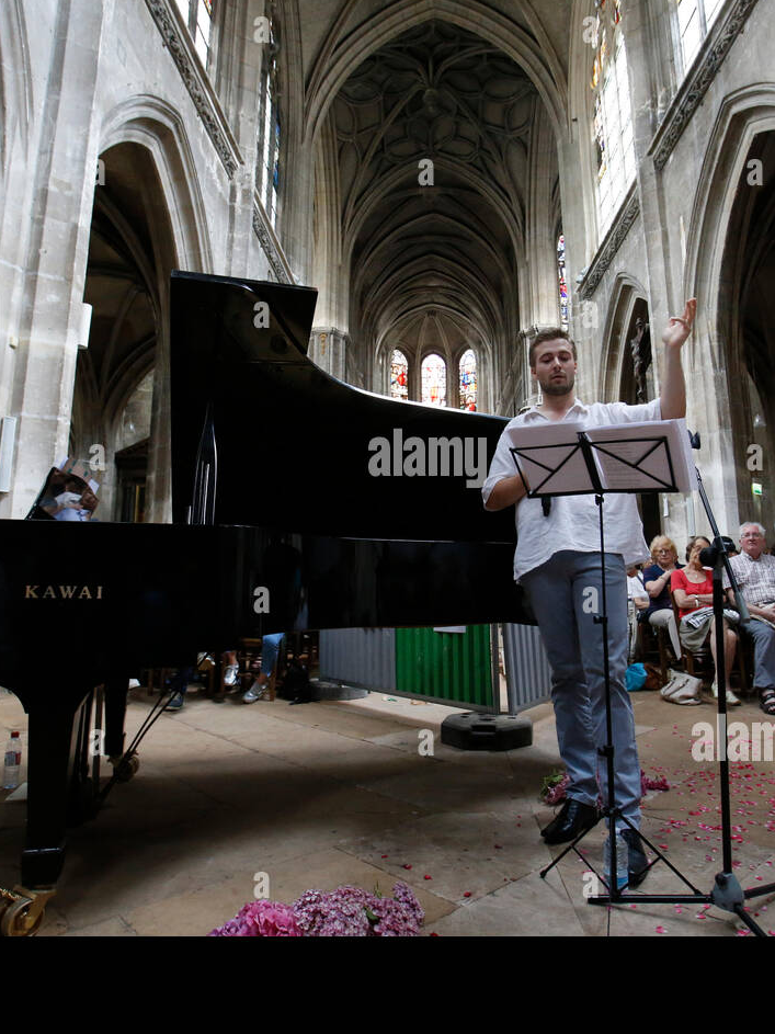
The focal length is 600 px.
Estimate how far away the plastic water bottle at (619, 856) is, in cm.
177.2
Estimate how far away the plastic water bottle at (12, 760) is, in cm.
264.8
